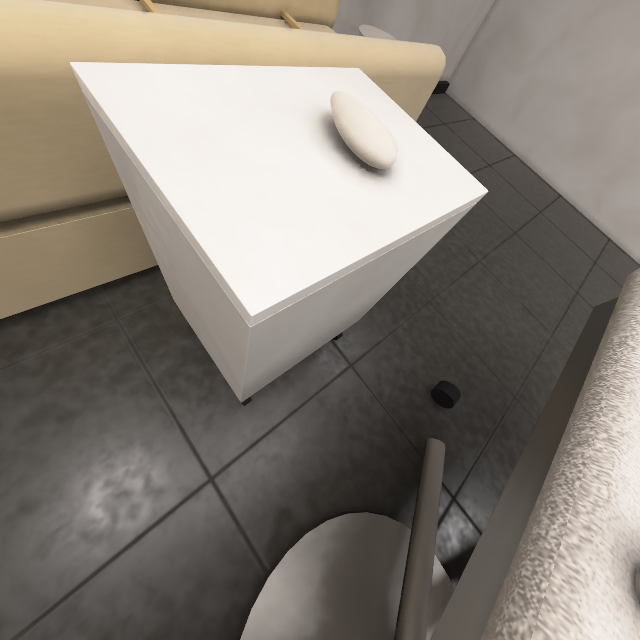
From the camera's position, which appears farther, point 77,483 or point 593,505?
point 77,483

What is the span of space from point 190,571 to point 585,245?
338.7 cm

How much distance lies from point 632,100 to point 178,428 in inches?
151.18

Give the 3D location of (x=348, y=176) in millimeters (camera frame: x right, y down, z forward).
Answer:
(40, -202, 351)

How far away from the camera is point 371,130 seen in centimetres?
33.1

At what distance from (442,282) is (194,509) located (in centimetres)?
150.5

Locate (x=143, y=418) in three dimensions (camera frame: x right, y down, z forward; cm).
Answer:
(-54.6, 30.5, 77.3)

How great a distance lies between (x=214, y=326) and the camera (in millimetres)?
407

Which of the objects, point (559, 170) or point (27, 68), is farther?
point (559, 170)

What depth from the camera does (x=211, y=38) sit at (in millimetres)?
554

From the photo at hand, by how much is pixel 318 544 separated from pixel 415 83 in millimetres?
1702

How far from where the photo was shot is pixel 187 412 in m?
0.813

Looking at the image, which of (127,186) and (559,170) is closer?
(127,186)

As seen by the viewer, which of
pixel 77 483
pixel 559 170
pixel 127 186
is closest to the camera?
pixel 127 186

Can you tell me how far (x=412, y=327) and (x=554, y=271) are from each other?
4.907ft

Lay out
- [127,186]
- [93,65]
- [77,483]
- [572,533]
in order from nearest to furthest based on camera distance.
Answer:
[572,533]
[93,65]
[127,186]
[77,483]

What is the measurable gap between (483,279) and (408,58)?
47.00 inches

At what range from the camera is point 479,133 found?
8.614 feet

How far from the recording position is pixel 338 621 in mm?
653

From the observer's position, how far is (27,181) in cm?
53.1

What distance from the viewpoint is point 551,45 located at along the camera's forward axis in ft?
7.148

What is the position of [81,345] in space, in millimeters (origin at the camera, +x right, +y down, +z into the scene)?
(-770, 82, 807)

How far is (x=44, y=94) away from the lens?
1.483 feet
